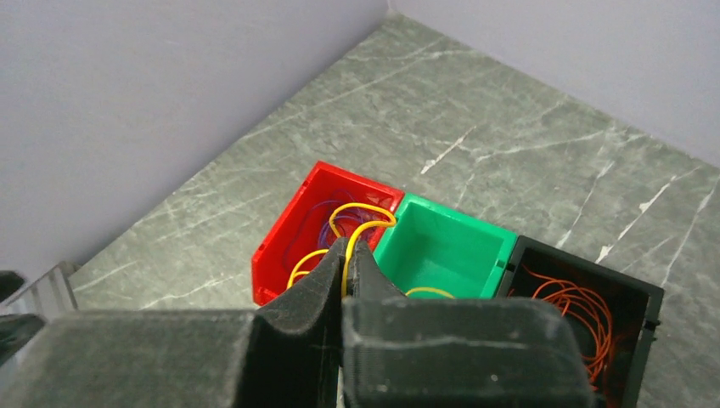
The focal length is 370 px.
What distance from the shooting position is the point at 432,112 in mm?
546

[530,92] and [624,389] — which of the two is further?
[530,92]

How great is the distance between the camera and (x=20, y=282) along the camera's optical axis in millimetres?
242

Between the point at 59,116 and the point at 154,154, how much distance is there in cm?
12.6

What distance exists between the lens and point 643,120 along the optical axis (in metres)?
0.449

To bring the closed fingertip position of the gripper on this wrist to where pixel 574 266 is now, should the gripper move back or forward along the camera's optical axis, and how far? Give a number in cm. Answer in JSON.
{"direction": "forward", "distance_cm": 17.8}

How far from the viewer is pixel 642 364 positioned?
11.11 inches

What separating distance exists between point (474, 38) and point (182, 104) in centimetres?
45.7

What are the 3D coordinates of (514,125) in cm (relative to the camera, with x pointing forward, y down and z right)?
(50.3, -10.5, 20.3)

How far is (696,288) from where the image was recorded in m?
0.364

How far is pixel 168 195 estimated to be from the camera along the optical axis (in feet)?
2.005

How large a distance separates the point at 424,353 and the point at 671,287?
0.461 meters

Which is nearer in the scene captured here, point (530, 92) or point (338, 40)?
point (530, 92)

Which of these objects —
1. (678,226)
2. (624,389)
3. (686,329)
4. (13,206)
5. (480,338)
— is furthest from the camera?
(13,206)

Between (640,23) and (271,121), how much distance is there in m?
0.508

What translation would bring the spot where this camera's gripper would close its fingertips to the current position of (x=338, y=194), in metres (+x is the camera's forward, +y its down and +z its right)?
(0.308, -0.029, -0.029)

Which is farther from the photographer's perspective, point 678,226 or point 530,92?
point 530,92

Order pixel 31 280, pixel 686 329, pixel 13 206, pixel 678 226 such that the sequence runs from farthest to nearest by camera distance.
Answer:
pixel 31 280 > pixel 13 206 > pixel 678 226 > pixel 686 329

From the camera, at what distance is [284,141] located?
0.586m

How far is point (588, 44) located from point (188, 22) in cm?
50.8

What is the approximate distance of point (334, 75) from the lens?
0.634m

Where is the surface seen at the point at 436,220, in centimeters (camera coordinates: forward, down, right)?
(39.3, 2.0, 7.5)

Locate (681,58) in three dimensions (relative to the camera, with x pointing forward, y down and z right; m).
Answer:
(0.375, -0.148, 0.324)

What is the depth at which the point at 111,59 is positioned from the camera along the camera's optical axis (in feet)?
1.478

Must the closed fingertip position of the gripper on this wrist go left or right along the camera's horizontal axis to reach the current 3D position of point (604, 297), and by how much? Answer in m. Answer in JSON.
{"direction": "right", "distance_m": 0.228}

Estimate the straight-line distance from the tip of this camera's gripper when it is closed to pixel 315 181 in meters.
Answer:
0.301

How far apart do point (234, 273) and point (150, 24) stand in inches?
13.13
